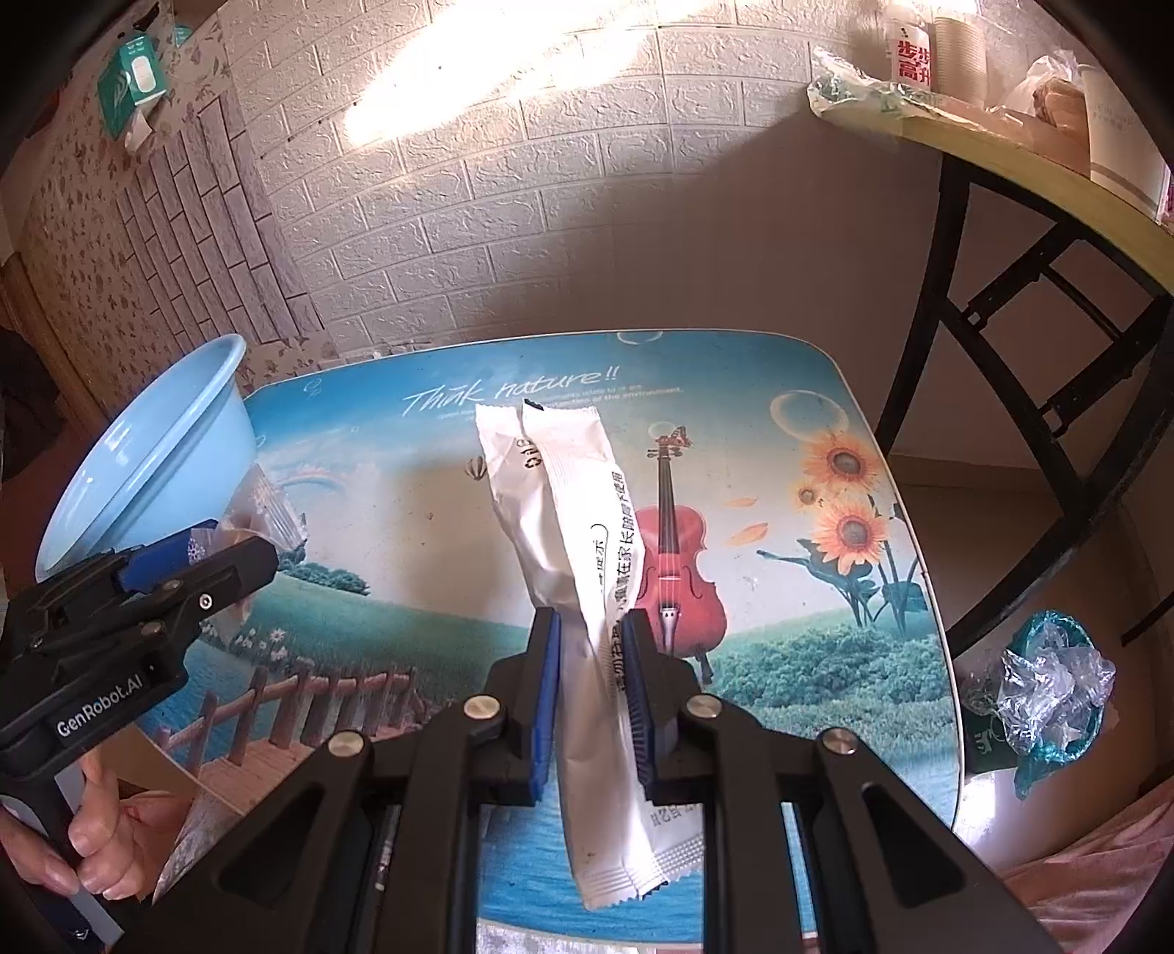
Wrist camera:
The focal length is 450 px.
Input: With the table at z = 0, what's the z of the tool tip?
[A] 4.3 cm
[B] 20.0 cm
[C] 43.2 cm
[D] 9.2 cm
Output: [A]
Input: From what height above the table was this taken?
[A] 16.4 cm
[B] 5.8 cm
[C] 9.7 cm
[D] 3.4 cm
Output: [A]
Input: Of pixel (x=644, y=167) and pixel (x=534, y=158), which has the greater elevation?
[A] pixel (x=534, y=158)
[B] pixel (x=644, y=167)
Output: [A]
